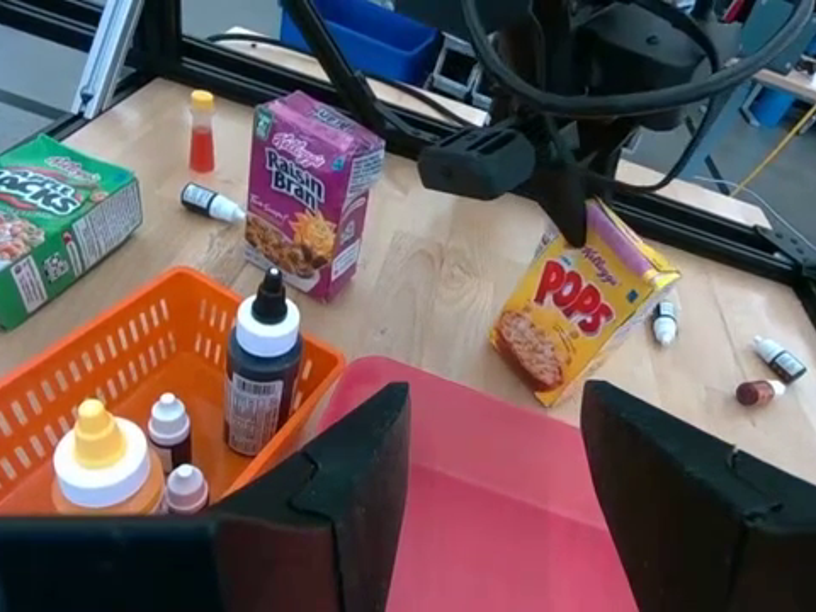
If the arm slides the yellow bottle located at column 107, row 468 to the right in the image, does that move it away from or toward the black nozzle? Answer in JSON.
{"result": "toward"}

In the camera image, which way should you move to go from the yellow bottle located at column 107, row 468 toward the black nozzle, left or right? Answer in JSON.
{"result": "right"}

